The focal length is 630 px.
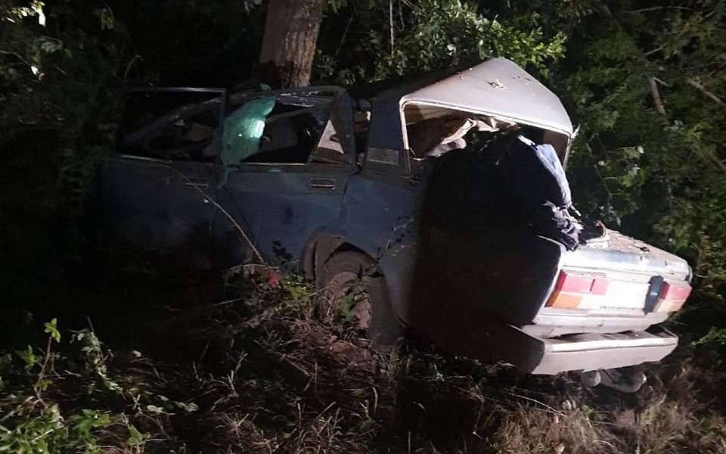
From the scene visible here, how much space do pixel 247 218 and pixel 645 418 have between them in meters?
2.73

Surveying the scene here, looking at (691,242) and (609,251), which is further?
(691,242)

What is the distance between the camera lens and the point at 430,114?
411 cm

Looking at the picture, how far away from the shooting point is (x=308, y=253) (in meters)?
4.01

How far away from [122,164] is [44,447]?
282cm

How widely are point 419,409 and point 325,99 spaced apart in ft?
6.62

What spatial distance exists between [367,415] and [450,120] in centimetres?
210

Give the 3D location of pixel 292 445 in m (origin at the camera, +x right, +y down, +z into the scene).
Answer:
(-0.32, 0.98, 2.85)

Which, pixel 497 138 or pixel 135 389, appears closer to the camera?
pixel 135 389

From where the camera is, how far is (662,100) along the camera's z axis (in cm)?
652

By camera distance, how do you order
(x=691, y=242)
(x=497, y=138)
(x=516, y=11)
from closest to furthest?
(x=497, y=138)
(x=691, y=242)
(x=516, y=11)

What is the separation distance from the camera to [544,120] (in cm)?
423

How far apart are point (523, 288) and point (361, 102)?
60.1 inches

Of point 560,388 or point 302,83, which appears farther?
point 302,83

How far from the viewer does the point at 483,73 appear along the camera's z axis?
419 centimetres

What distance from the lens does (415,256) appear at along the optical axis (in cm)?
338

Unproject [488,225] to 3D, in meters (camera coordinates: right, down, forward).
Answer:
(0.63, -0.01, 3.16)

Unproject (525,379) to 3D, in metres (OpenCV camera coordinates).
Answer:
(1.03, 0.97, 4.00)

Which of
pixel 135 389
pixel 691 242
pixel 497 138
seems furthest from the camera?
pixel 691 242

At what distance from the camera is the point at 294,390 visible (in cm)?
337

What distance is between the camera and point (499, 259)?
3.10 m

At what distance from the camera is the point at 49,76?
16.9 ft

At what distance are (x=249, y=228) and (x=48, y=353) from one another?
5.34ft
